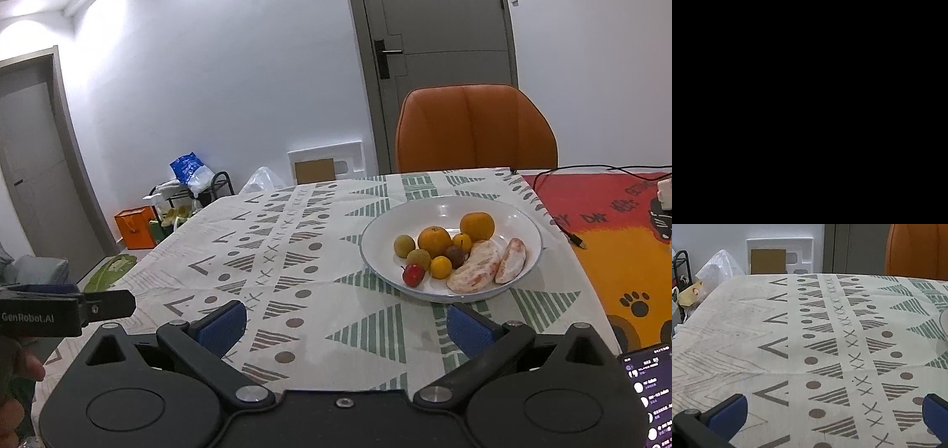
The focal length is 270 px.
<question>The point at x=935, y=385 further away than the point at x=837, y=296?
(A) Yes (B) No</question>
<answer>(B) No</answer>
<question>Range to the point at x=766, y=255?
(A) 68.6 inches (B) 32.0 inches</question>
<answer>(A) 68.6 inches</answer>
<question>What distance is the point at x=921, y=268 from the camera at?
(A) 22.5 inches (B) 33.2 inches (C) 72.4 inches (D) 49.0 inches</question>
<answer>(B) 33.2 inches</answer>
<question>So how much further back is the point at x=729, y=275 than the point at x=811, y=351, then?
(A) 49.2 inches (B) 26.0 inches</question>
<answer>(A) 49.2 inches</answer>
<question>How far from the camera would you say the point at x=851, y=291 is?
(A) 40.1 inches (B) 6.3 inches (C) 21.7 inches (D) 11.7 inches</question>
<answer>(C) 21.7 inches</answer>
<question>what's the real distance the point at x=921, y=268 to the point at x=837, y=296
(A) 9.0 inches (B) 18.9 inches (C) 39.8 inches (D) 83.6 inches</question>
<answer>(B) 18.9 inches</answer>
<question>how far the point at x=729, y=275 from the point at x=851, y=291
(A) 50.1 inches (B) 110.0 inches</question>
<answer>(A) 50.1 inches</answer>
